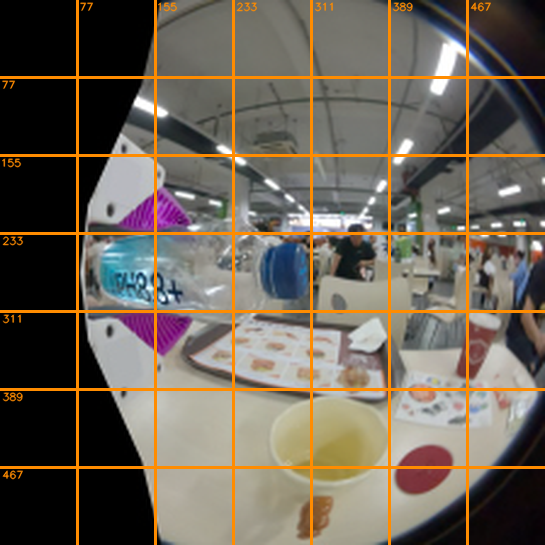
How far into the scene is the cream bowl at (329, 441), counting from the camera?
150 millimeters
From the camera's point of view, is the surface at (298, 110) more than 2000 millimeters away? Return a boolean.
true
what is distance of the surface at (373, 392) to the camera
273 millimeters
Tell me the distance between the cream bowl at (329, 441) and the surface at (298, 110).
4505 millimeters
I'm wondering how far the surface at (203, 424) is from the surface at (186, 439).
37 millimeters
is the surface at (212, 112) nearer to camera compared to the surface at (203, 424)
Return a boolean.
false
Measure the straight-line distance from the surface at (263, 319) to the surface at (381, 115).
4338 millimeters
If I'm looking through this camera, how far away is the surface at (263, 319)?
599 millimeters
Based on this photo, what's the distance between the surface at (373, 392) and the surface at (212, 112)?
4636 millimeters
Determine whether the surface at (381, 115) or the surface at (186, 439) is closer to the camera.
the surface at (186, 439)
